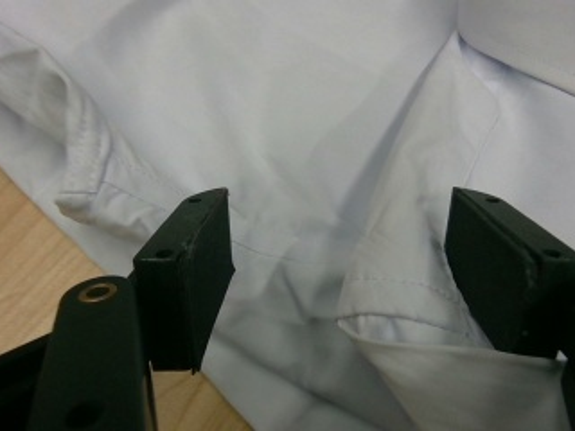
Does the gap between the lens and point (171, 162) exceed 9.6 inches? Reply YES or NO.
NO
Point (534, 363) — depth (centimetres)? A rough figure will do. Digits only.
7
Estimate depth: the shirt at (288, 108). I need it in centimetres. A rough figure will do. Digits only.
15
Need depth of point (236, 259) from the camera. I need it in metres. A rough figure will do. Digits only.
0.12
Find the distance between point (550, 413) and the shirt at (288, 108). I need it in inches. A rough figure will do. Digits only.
5
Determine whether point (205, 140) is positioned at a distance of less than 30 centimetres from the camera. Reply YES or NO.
YES
